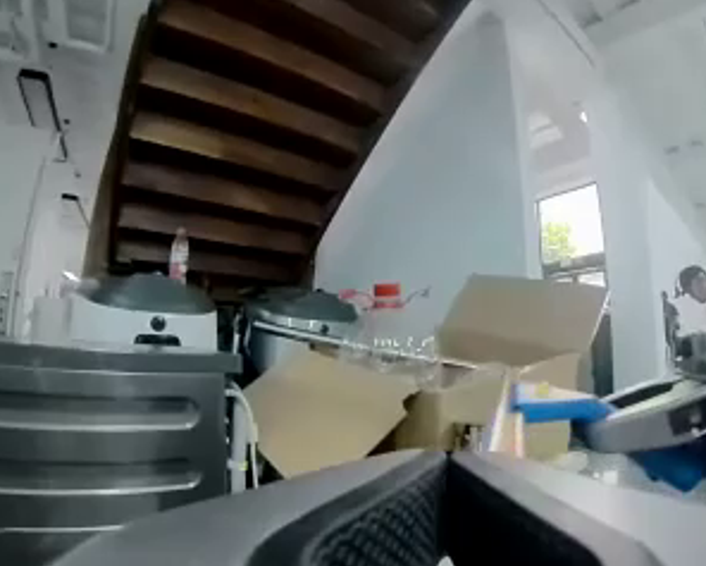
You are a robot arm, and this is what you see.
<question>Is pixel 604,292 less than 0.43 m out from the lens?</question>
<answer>no</answer>
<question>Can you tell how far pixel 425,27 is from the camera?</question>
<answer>~1.54 m</answer>
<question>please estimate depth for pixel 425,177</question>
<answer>~1.71 m</answer>
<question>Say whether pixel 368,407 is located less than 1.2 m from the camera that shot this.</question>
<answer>yes</answer>
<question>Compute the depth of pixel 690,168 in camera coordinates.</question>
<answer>~2.45 m</answer>
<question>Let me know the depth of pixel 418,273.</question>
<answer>~1.70 m</answer>
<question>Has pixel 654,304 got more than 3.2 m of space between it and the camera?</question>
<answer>no</answer>
